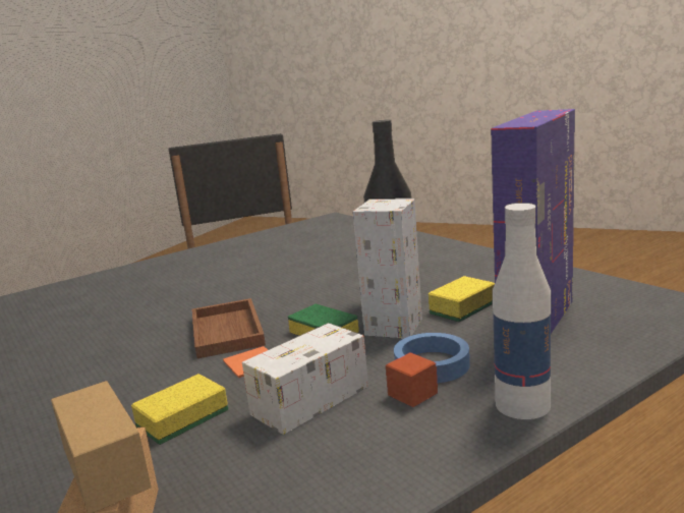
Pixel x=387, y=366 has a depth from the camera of 0.733 m.
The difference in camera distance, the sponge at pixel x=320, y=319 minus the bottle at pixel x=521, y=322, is 0.286 m.
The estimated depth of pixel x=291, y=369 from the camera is 0.684 m.
